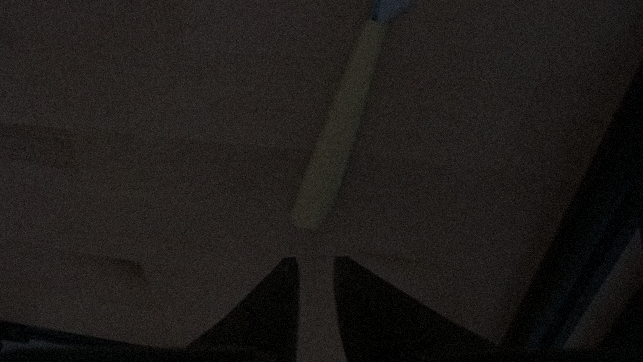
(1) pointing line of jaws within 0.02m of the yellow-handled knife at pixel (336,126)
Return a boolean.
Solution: False
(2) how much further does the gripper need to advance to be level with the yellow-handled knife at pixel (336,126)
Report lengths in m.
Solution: The yellow-handled knife at pixel (336,126) lies ahead of the gripper tips, along the gripper axis, by 0.098m.
